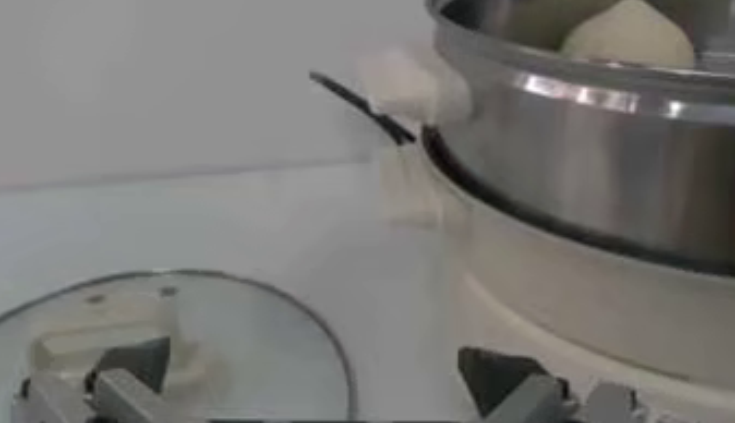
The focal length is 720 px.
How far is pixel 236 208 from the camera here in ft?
2.060

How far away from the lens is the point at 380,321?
0.492 meters

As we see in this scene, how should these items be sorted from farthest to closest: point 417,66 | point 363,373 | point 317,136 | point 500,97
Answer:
1. point 317,136
2. point 363,373
3. point 417,66
4. point 500,97

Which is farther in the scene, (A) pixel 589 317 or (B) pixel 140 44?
(B) pixel 140 44

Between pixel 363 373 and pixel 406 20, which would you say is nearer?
pixel 363 373

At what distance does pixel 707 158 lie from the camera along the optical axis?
0.260 metres

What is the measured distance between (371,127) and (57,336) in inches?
14.70

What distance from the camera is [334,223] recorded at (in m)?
0.602

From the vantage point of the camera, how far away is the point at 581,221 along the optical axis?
298 mm

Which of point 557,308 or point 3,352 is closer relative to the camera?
point 557,308

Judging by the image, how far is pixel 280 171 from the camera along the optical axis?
0.688 m

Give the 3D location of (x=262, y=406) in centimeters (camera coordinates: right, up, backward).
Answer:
(-6.2, -11.4, -42.0)

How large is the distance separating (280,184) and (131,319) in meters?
0.275

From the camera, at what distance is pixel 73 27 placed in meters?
0.606

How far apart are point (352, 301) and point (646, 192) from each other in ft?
0.886

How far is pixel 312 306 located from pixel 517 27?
0.749 feet

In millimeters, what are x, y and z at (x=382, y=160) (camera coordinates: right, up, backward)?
(7, 29, -413)

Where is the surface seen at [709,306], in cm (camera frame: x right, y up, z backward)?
(12.6, -3.5, -28.5)

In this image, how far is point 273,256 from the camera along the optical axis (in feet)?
1.843

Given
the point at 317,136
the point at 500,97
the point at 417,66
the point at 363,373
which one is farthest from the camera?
the point at 317,136

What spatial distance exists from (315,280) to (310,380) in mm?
108

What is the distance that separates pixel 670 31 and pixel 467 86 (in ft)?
0.545

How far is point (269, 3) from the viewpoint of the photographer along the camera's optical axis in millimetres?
618
